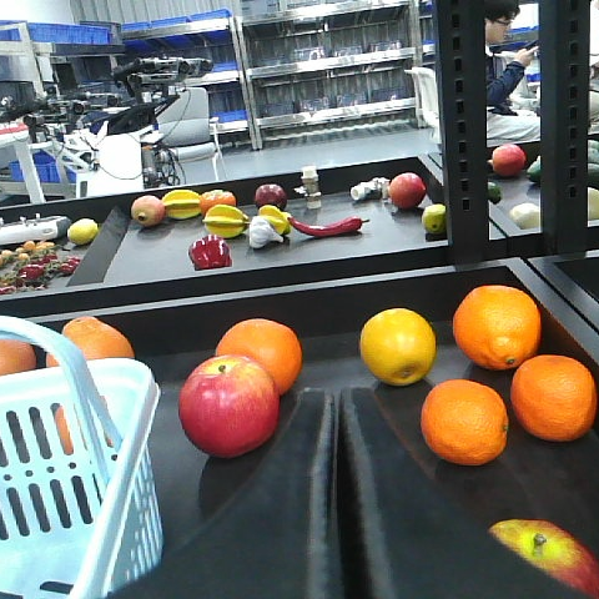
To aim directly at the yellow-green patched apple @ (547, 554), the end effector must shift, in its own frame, down.
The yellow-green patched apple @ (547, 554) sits 0.305 metres from the gripper's fingertips.
